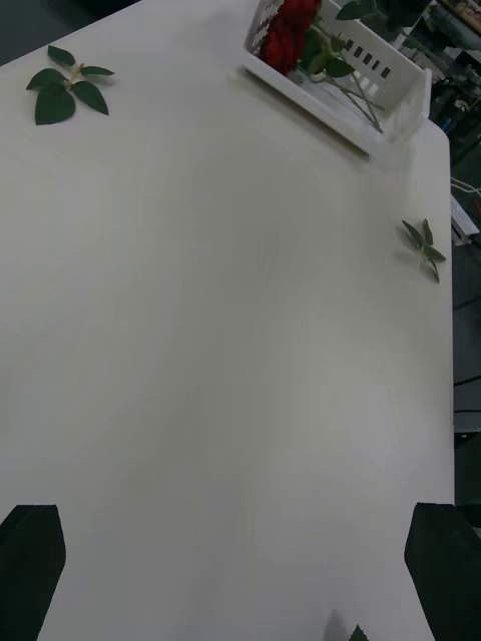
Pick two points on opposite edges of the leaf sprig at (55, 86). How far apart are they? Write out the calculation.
Real size ~ 8.5 cm
Endpoints: (29, 84), (99, 91)
Apparent size = sqrt((99 - 29)**2 + (91 - 84)**2) = 70 px
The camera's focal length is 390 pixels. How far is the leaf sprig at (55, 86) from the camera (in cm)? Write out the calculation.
Depth = focal length * real size / apparent size = 390 * 8.5 / 70 = 47.4 cm
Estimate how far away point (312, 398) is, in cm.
43.7
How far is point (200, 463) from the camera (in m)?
0.35
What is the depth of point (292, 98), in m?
0.72
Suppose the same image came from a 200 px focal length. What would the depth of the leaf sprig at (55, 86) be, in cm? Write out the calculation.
Depth = focal length * real size / apparent size = 200 * 8.5 / 70 = 24.3 cm
